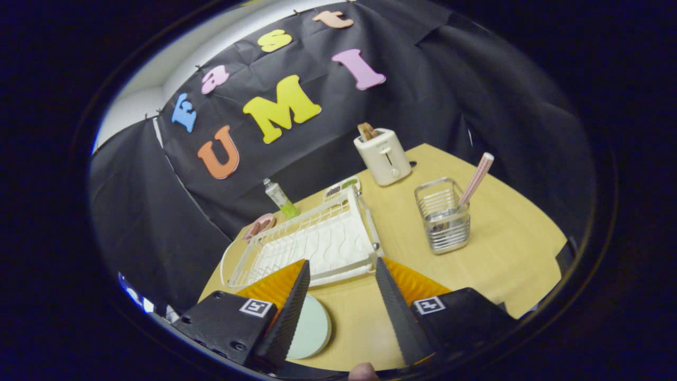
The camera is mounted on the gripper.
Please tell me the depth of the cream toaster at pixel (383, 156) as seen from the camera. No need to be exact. 0.48 m
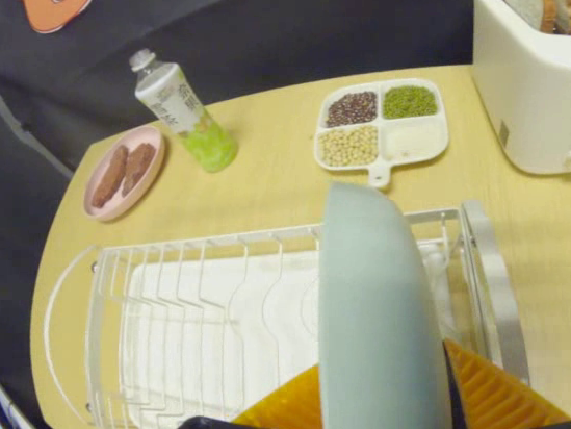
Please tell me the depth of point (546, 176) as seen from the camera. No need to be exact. 0.27 m
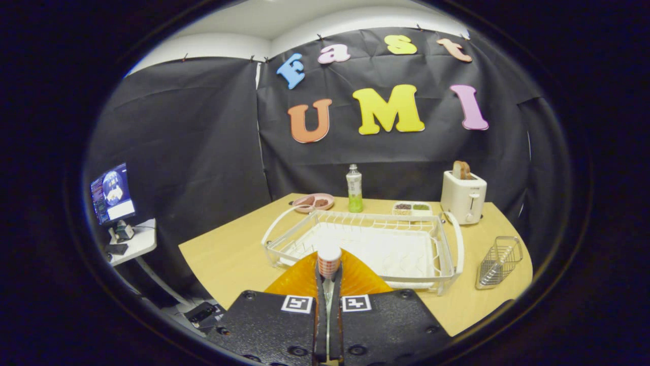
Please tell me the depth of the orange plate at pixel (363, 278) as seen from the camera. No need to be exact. 0.09 m
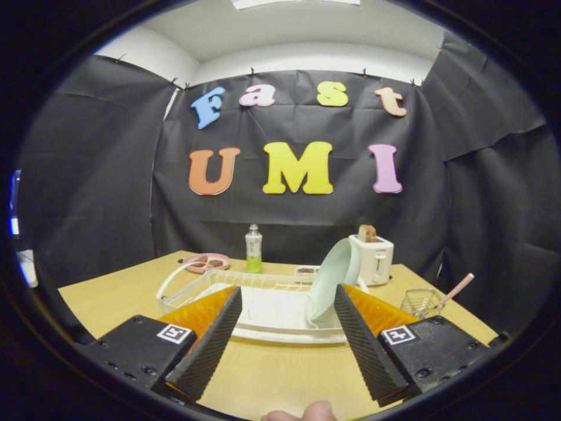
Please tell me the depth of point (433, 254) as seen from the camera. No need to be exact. 0.77 m
